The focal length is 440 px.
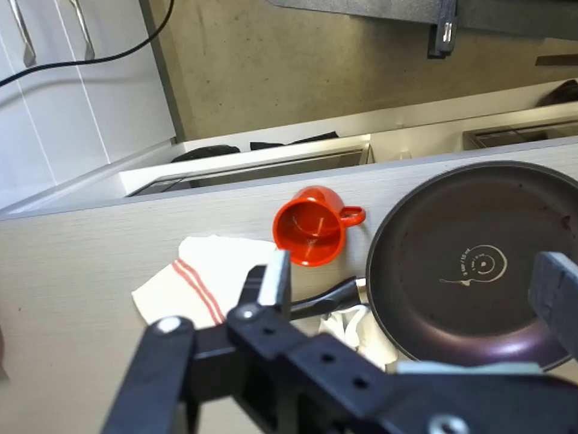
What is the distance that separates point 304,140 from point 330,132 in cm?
8.0

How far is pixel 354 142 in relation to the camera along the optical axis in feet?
3.118

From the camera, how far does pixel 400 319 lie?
61.2 cm

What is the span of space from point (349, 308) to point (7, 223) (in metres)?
0.536

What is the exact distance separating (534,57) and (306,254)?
1084mm

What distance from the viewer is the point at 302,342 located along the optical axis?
0.098m

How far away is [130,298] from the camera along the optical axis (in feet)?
2.349

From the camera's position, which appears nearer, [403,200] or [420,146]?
[403,200]

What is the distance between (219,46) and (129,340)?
993mm

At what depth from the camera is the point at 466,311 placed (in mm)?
616

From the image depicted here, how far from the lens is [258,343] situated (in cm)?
10.4

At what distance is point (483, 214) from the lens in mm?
547

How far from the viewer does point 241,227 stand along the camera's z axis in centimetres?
63.1

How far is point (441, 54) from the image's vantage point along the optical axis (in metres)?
0.434

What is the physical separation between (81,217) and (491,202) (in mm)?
577

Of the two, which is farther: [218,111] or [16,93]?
[218,111]

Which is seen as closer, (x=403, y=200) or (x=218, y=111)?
(x=403, y=200)

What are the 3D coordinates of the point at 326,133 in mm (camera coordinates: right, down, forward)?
(111, -248, 1307)

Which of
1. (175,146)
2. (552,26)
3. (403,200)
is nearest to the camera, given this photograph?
(552,26)

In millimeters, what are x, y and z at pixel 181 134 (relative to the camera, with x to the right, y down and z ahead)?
(-354, -276, 1508)

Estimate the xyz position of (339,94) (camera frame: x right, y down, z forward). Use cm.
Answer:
(16.1, -38.3, 138.0)

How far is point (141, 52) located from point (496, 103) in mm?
1017

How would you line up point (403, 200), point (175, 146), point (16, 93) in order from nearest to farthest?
point (403, 200) → point (16, 93) → point (175, 146)
